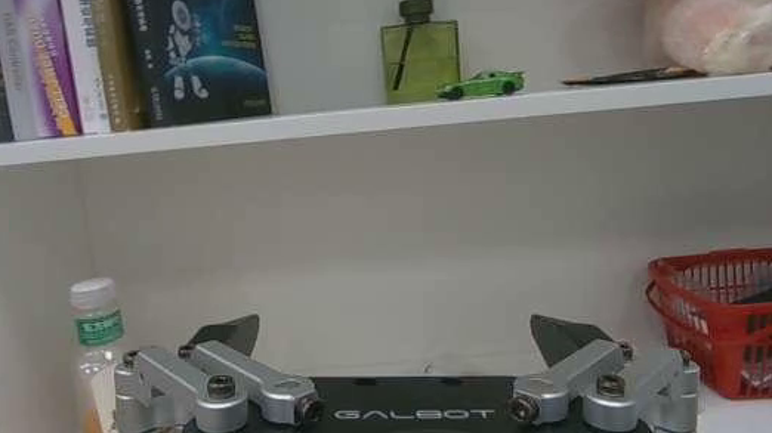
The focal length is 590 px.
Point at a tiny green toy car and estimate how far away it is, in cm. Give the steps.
Location: (481, 86)
Edge pixels: (445, 88), (524, 81)
Size in pixels = √((524 − 445)² + (88 − 81)²) = 79 px
True size ≈ 7.5 cm
Distance from the camera = focal length × true size / size in pixels = 590 × 7.5 / 79 = 56.0 cm
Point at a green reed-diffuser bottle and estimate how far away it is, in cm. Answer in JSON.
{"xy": [422, 55], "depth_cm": 67.4}
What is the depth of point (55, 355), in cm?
64.9
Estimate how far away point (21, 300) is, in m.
0.597
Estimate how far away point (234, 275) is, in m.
0.759
